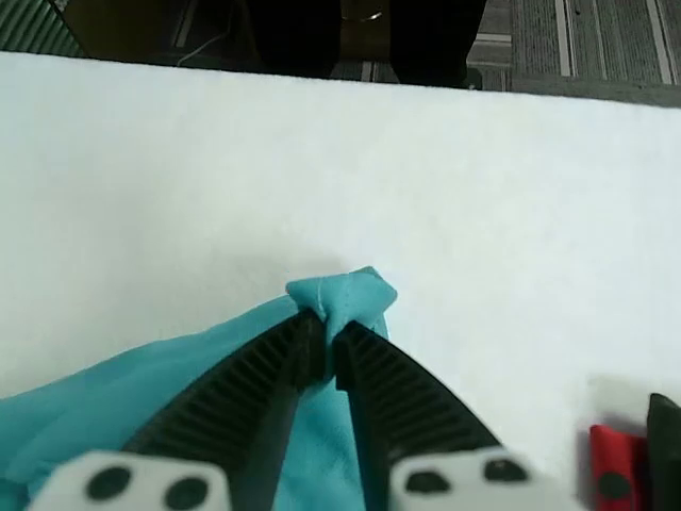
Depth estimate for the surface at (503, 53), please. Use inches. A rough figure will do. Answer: 46
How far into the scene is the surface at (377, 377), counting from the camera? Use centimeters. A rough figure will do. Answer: 11
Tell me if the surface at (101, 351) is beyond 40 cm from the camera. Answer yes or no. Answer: No.
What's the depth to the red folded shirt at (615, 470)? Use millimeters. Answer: 163
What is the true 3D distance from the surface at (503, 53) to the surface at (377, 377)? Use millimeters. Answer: 1243
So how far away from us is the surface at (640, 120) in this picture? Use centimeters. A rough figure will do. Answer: 24
